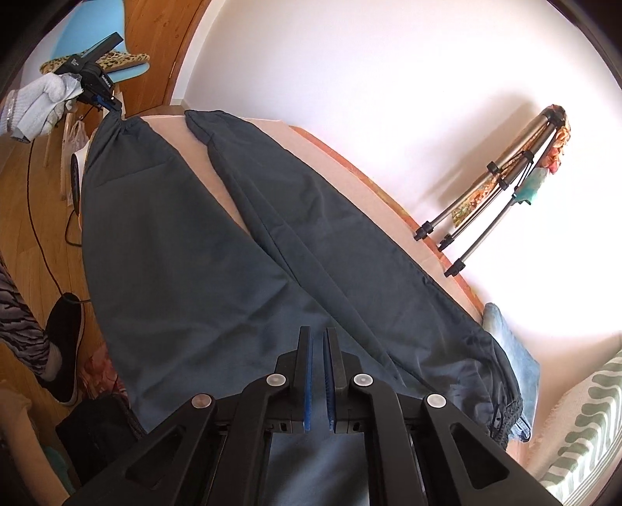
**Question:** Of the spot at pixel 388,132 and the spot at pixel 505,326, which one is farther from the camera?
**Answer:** spot at pixel 388,132

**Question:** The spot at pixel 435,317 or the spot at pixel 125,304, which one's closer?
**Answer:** spot at pixel 125,304

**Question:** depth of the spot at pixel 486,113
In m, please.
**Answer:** 0.380

